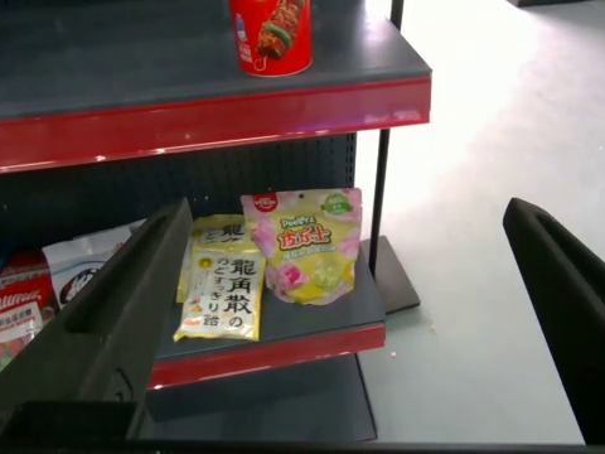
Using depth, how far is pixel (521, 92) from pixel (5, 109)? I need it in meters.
2.559 meters
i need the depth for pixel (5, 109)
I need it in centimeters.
Close to 33.4 centimeters.
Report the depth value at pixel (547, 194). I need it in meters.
Its depth is about 1.739 meters.
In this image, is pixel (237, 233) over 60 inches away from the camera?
no
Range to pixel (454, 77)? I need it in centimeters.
Roughly 242.7 centimeters from the viewpoint.
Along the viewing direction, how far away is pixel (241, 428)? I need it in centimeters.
Somewhere near 99.9 centimeters.
